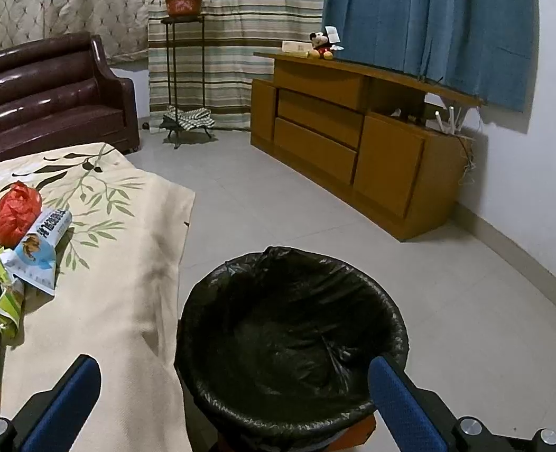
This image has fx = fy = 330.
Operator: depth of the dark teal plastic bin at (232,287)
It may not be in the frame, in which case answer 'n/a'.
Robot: n/a
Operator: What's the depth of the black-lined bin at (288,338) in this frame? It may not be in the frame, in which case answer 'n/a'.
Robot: 0.426 metres
